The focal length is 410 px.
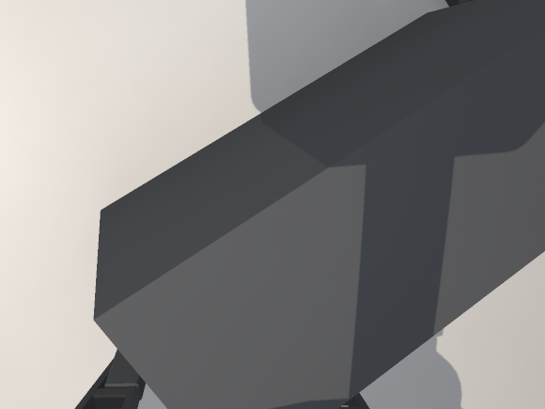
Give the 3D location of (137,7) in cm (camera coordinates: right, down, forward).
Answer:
(-3.8, -5.6, 11.4)

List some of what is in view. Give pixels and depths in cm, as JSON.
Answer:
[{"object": "block", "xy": [351, 218], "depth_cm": 7.6}]

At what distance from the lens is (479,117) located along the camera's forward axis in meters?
0.081

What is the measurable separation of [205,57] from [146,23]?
19mm

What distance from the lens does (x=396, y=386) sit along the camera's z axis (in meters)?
0.189

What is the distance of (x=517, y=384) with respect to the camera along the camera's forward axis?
22.0 centimetres

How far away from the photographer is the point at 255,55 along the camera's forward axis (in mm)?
130

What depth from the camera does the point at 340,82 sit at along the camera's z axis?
120mm

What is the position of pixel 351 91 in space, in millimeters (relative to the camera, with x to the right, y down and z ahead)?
(20, -29, 106)

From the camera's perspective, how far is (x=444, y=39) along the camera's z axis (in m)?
0.107

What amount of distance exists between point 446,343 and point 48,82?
0.190 metres

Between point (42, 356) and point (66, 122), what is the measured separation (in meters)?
0.074

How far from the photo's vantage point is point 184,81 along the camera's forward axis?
124 mm

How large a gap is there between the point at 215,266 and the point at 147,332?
15 mm

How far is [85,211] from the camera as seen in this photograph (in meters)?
0.122
